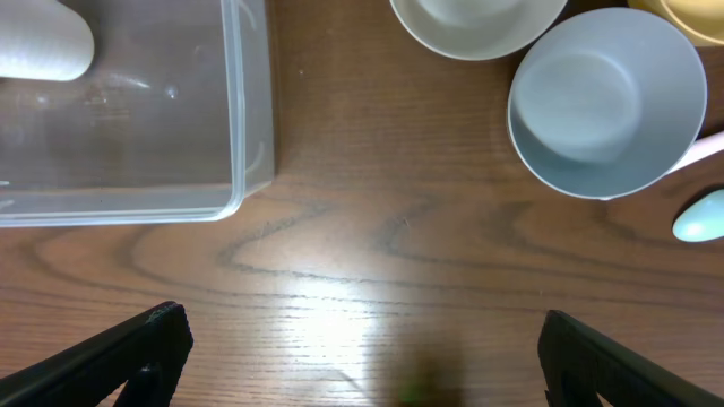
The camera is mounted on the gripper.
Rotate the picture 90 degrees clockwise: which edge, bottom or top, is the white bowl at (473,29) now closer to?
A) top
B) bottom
B)
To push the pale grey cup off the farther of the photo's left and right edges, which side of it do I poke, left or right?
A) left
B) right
B)
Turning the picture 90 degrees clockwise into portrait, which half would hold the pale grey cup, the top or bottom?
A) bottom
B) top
A)
